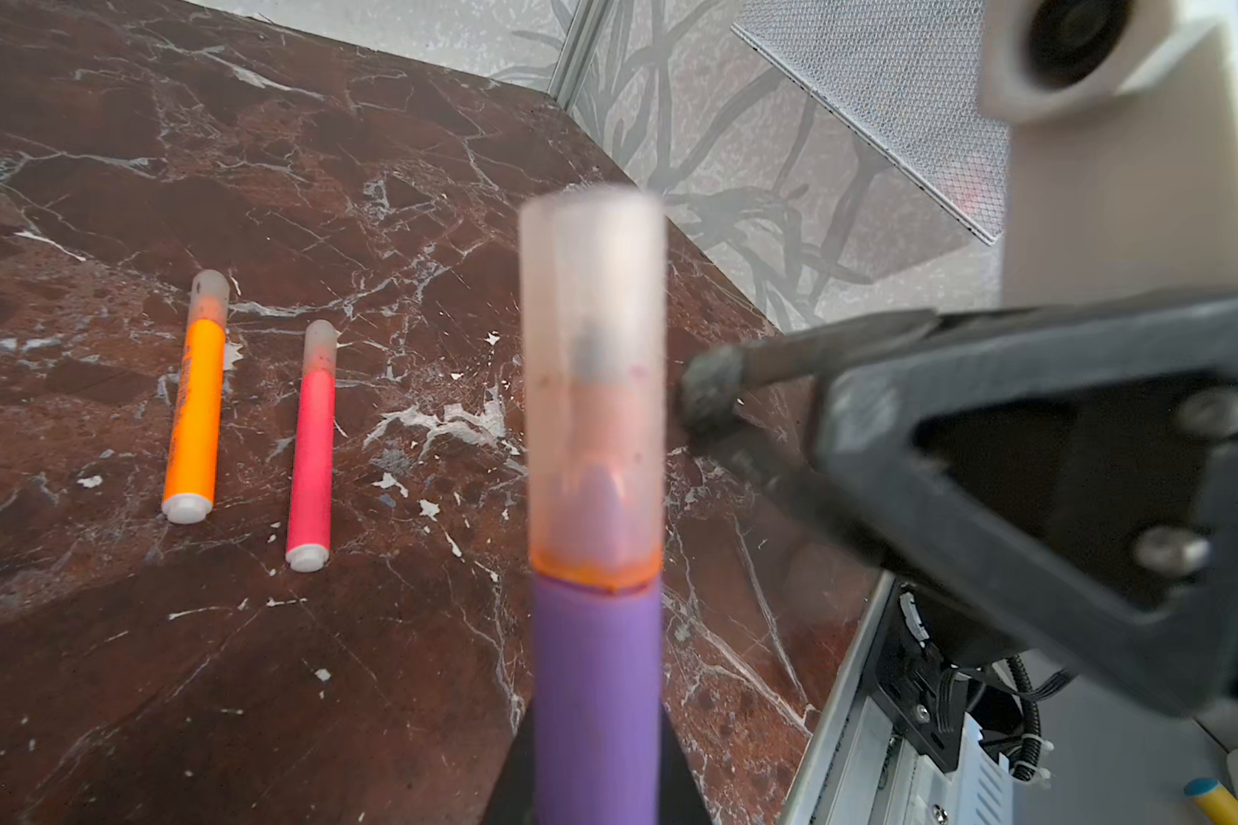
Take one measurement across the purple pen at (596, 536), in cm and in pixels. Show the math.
True size ≈ 1.4 cm
Opposite edges: (529, 536), (662, 536)
Size in the image = 662 - 529 = 133 px
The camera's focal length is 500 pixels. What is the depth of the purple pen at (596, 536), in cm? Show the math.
Distance = focal length · true size / size in the image = 500 · 1.4 / 133 = 5.3 cm
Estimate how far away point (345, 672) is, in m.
0.20
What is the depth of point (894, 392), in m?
0.07
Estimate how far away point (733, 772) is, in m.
0.25
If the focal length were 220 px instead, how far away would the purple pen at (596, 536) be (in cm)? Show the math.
Distance = focal length · true size / size in the image = 220 · 1.4 / 133 = 2.3 cm
